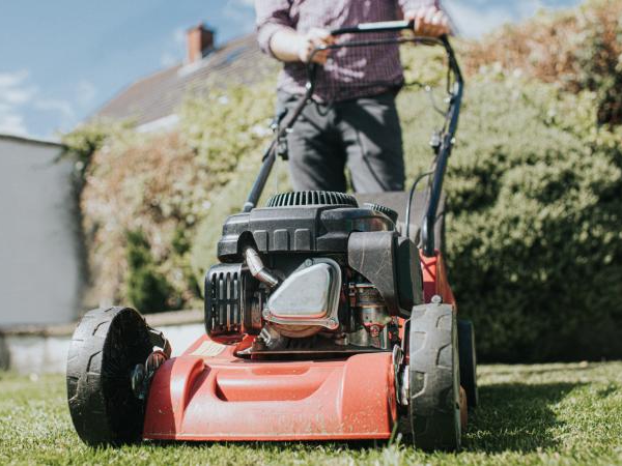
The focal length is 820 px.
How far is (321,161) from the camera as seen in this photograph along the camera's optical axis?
11.0 feet

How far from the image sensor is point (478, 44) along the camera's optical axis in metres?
7.11

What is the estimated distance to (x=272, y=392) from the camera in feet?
7.23

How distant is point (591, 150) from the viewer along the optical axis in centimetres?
529

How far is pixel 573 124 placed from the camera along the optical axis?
5.60m

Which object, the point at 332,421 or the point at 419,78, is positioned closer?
the point at 332,421

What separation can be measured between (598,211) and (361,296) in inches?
125

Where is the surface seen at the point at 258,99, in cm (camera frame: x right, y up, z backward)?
(-44, 111, -680)

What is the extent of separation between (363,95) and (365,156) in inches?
10.1

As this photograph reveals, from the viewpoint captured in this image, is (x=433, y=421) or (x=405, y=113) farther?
(x=405, y=113)

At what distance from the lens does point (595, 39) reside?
6357mm

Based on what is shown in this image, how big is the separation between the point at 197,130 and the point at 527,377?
4.10m

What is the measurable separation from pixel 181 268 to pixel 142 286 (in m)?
0.45

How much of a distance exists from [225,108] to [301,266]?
5.14 metres

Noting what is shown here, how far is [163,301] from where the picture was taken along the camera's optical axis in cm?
765

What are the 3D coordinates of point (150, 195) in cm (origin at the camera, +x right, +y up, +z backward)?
(-154, 36, -780)

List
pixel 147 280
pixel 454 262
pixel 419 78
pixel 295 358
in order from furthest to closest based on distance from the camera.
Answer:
1. pixel 147 280
2. pixel 419 78
3. pixel 454 262
4. pixel 295 358

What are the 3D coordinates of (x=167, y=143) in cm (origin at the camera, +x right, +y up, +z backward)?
(-138, 86, -781)

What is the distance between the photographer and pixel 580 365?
5085mm

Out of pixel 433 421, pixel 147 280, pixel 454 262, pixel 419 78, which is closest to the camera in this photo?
pixel 433 421

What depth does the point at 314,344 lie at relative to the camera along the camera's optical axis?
2.37 meters

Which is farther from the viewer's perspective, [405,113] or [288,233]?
[405,113]

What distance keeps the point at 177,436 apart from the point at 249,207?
80 centimetres
